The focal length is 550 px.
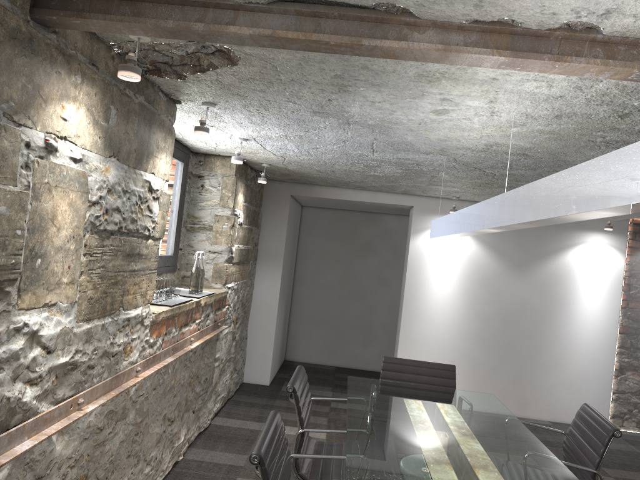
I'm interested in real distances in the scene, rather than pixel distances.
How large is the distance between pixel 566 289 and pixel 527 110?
3898 millimetres

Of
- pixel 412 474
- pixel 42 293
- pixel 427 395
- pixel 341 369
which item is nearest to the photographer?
pixel 42 293

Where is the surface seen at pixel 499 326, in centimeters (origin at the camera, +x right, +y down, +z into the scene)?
(184, 89, 568)

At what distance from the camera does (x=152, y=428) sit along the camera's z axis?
3.05 metres

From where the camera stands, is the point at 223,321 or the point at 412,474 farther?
the point at 223,321

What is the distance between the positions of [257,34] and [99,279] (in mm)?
1189

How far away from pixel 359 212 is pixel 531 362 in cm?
275

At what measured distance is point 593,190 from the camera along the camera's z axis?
115 cm

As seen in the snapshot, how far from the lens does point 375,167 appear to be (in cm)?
424

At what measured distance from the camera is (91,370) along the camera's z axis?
7.20 feet

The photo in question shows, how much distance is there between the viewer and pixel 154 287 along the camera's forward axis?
282 cm

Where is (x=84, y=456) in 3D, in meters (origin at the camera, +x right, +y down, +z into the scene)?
(-0.95, 0.87, 2.24)

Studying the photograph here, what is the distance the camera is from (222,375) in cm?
474

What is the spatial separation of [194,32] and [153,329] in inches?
67.7

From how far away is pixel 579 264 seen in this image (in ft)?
18.6

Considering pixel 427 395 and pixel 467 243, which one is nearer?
pixel 427 395

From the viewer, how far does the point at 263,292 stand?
5.83m

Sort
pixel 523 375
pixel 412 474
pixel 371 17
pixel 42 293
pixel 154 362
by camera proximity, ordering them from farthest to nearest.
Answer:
pixel 523 375 → pixel 154 362 → pixel 412 474 → pixel 42 293 → pixel 371 17

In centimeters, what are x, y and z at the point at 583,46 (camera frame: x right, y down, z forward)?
(73, -54, 154)

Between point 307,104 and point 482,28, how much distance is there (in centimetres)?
117

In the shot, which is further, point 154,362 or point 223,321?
point 223,321

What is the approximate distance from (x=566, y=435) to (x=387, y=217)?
4.43 meters

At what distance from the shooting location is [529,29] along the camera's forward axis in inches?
59.7
